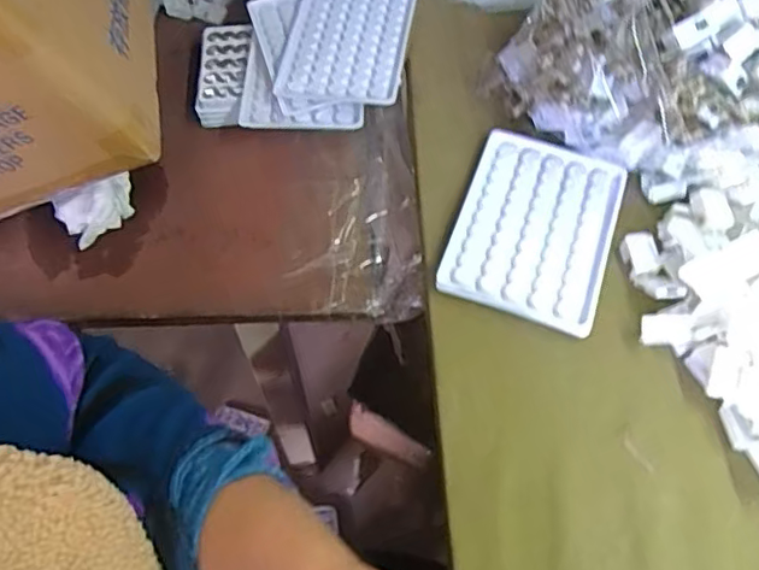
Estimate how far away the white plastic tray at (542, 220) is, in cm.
44.2
